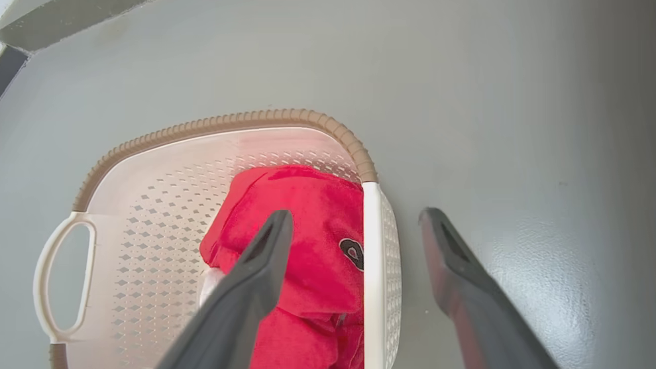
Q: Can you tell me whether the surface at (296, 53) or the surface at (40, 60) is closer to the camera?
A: surface at (296, 53)
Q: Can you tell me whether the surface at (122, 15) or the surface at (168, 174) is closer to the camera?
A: surface at (168, 174)
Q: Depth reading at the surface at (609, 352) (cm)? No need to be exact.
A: 21
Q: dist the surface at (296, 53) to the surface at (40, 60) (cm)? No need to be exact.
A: 76
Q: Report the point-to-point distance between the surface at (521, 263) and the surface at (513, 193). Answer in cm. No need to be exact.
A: 6
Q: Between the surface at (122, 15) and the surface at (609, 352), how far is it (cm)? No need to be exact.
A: 88
